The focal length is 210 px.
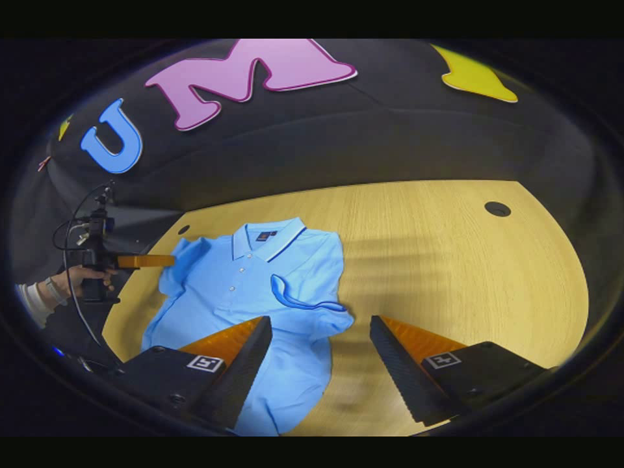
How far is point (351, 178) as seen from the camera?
0.52 meters

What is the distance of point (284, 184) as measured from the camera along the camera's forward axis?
1.879 ft

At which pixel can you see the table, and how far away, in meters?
(472,273), 0.246 meters

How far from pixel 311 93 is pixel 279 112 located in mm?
83

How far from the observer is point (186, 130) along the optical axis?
38.7 cm

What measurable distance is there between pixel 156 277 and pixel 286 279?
0.45m

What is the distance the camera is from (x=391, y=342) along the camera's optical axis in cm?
9.8

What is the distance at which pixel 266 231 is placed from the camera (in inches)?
18.39

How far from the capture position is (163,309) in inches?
14.11

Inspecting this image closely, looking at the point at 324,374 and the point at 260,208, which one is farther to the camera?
the point at 260,208

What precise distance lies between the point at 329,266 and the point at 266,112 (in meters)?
0.38

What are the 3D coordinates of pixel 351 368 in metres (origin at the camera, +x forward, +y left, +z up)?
(0.204, -0.049, -0.190)

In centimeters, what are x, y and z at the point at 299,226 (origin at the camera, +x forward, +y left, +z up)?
(43.3, 2.7, 1.8)

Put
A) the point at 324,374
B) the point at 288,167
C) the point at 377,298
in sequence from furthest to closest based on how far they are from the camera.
1. the point at 288,167
2. the point at 377,298
3. the point at 324,374

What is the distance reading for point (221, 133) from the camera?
0.41 m

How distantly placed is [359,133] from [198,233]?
556 millimetres

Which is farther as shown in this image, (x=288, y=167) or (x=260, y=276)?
(x=288, y=167)

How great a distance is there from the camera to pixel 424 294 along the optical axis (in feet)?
0.83
